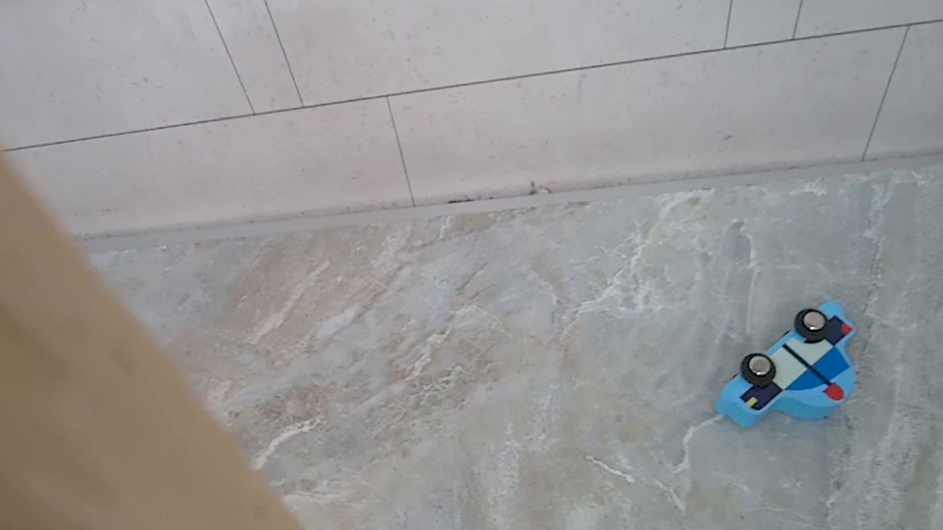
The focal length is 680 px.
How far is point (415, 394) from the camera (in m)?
0.417
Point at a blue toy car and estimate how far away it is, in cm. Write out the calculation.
Pixel: (796, 381)
Edges: (740, 424), (853, 330)
Span in pixels = sqrt((853 - 740)^2 + (424 - 330)^2) = 147 px
Actual span ≈ 7.7 cm
Depth = focal length * actual span / span in pixels = 680 * 7.7 / 147 = 35.6 cm
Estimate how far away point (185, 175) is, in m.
0.521
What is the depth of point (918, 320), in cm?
36.7
